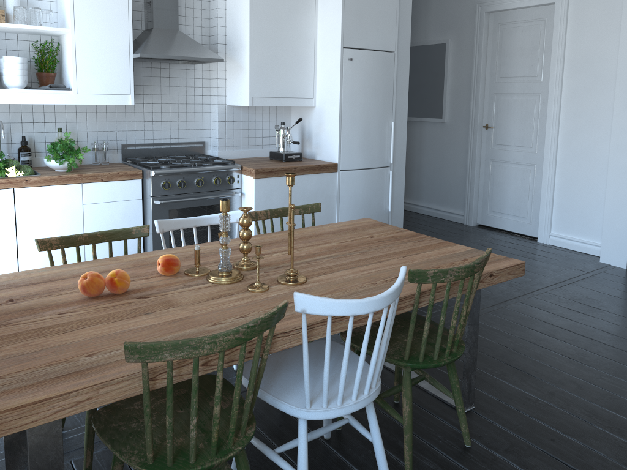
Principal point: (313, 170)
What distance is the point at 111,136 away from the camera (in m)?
4.14

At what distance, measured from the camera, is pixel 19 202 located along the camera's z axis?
336 cm

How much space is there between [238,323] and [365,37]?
325 centimetres

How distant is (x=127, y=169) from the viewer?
12.5ft

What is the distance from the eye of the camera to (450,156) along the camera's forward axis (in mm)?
6314

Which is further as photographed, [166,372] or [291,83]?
[291,83]

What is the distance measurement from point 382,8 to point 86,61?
7.74 feet

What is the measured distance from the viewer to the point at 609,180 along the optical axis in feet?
15.3

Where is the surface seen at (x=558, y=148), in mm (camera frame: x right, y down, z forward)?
(2379, -217, 5244)

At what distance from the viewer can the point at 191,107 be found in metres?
4.50

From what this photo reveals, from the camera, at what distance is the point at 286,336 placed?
160cm

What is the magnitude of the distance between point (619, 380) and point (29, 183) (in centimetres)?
354

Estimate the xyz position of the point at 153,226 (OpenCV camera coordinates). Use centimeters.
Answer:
(-111, 38, 374)

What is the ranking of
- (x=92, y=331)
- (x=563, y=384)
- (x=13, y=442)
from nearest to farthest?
(x=92, y=331) < (x=13, y=442) < (x=563, y=384)

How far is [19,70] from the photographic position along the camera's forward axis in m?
3.41

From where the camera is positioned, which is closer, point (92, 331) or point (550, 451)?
point (92, 331)

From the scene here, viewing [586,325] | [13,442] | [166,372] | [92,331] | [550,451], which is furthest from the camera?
[586,325]

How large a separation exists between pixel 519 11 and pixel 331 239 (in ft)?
13.3

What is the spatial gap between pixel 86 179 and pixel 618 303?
12.4 feet

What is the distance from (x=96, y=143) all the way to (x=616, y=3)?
4.51 meters

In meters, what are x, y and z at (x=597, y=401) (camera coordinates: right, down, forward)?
(1.35, 1.09, 2.55)

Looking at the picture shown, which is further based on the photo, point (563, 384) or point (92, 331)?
point (563, 384)

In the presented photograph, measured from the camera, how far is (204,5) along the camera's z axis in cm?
445
